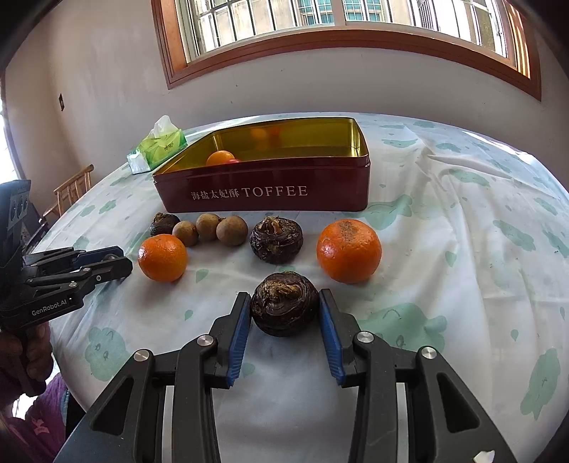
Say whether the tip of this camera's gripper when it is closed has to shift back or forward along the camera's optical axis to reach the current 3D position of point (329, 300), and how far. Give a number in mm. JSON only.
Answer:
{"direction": "back", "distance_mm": 22}

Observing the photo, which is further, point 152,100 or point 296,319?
point 152,100

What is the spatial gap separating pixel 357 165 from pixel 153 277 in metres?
0.18

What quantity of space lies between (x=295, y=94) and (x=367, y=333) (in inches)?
30.17

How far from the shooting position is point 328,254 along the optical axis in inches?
4.97

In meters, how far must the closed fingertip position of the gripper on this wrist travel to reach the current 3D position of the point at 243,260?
0.05

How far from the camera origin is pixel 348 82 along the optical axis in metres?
0.53

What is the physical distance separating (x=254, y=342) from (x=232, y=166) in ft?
0.48

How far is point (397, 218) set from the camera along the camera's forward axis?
0.17m

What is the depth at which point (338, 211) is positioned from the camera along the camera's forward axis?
0.19 metres

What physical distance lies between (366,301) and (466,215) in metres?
0.14

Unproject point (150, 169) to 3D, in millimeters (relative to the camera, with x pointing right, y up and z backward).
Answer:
(-292, 162, -402)

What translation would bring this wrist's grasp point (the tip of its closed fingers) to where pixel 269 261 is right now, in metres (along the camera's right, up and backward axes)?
(-0.011, 0.023, -0.024)

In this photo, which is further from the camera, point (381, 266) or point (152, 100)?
point (152, 100)

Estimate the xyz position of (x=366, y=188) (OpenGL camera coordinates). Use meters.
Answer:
(0.073, 0.047, -0.178)

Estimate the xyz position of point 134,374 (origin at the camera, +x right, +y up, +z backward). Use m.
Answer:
(-0.051, -0.045, -0.051)

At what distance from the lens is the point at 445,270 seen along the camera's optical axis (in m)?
0.12

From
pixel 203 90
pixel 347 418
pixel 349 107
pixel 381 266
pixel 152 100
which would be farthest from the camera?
pixel 152 100

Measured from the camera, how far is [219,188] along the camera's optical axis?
0.670ft

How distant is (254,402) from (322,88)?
30.41 inches

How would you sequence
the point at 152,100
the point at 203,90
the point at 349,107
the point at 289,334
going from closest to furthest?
the point at 289,334 → the point at 349,107 → the point at 203,90 → the point at 152,100

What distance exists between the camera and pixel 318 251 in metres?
0.14

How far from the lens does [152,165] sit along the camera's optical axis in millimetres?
400

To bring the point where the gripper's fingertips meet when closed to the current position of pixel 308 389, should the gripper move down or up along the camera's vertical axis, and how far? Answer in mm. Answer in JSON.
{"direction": "down", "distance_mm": 35}

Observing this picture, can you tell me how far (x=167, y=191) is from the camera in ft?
0.73

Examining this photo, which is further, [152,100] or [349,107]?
[152,100]

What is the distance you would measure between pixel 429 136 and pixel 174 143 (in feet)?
1.87
